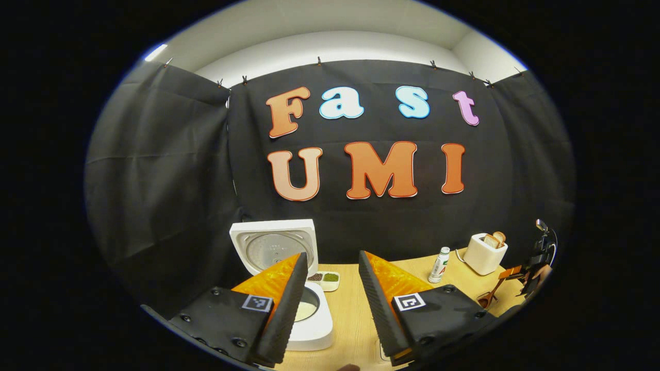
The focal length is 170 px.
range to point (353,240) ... 86.5 cm.
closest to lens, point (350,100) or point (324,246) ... Point (350,100).
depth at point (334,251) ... 89.8 cm.
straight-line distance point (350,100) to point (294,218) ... 81.6 cm.
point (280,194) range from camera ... 92.8 cm.
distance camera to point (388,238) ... 82.7 cm.
